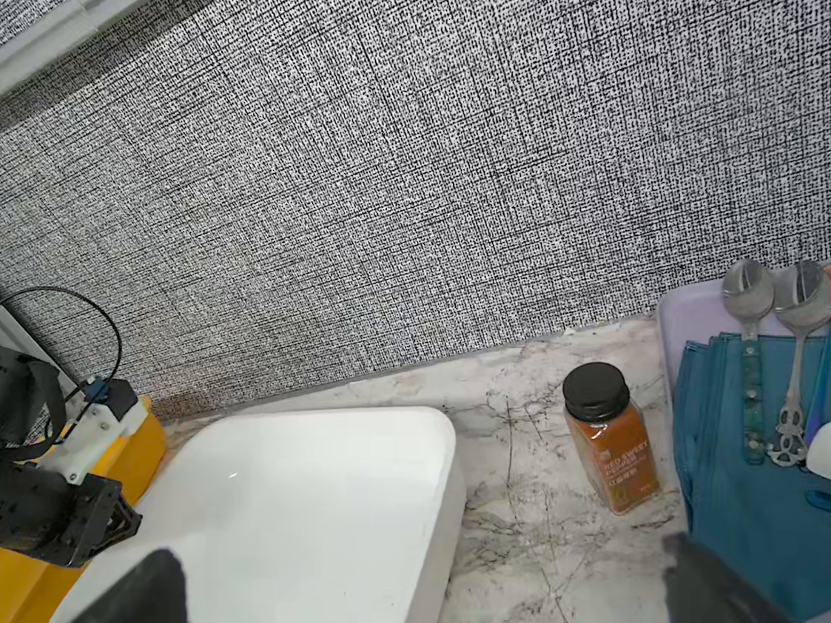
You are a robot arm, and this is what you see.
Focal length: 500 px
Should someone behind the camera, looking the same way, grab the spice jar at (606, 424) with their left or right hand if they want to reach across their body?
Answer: Left
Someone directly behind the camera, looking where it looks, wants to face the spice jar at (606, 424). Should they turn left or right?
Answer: Right
